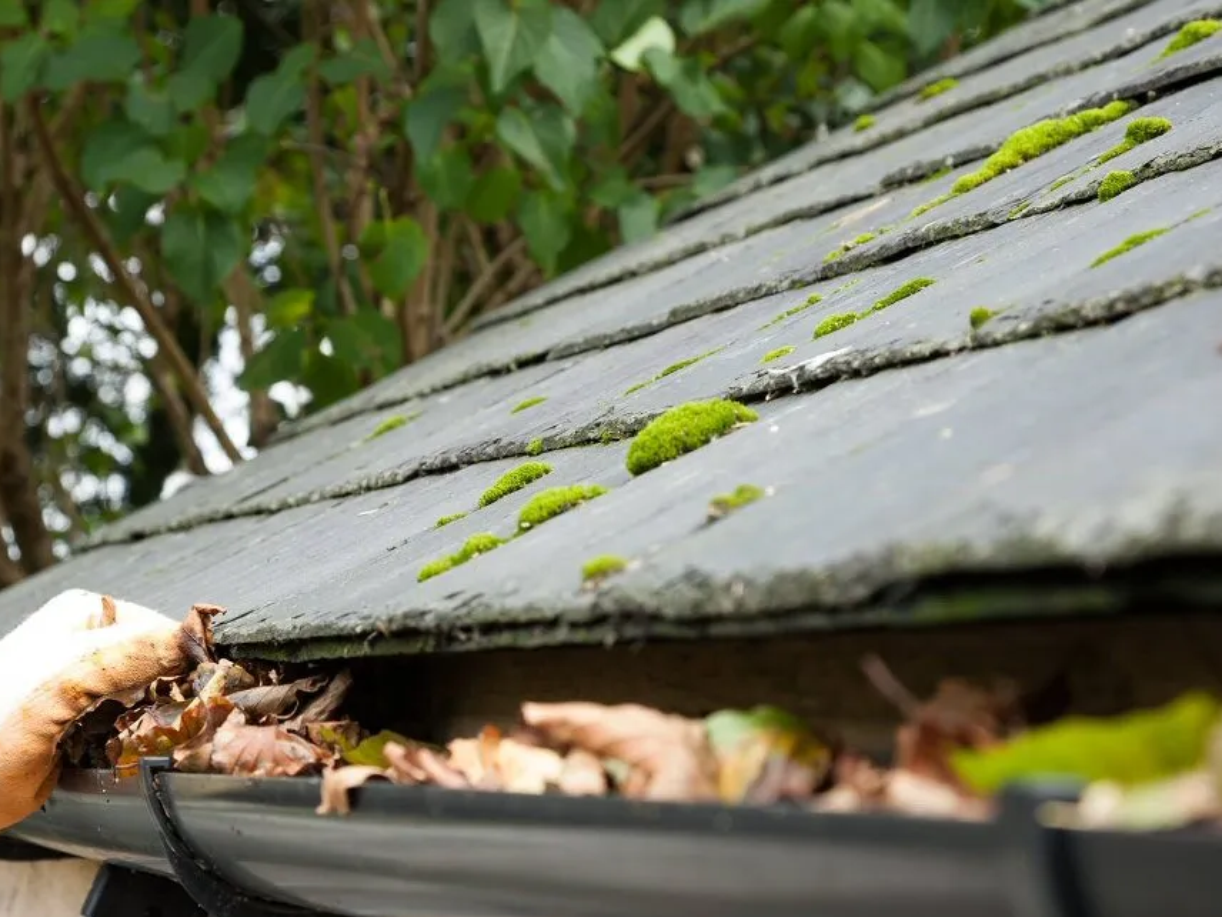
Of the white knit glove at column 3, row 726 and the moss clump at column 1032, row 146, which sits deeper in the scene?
The moss clump
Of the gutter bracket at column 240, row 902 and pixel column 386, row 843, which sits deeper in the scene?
The gutter bracket at column 240, row 902
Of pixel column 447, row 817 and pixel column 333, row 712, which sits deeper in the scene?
Pixel column 333, row 712
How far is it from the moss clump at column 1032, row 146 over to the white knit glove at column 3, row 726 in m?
0.68 meters
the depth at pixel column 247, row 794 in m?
0.93 meters
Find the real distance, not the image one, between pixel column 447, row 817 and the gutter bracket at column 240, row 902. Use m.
0.21 meters
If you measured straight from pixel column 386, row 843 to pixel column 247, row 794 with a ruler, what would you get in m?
0.09 meters
